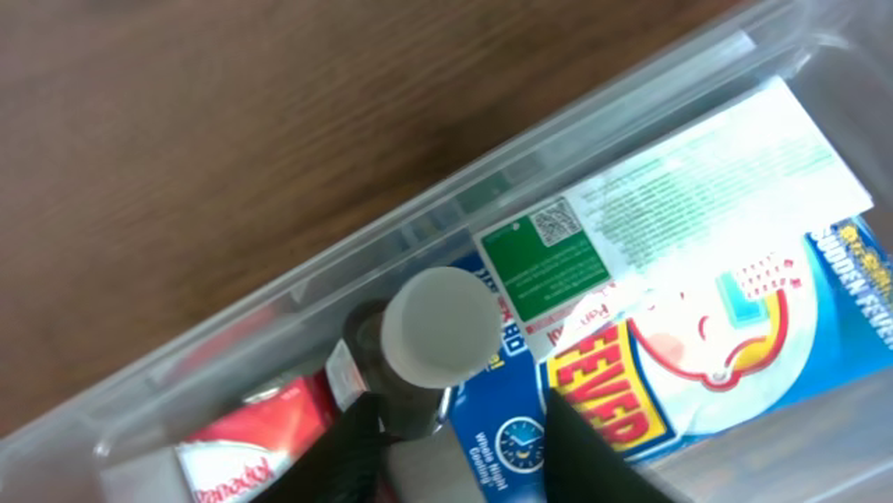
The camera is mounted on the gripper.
Question: What's the grasp width for the white cap in cm?
Answer: 3

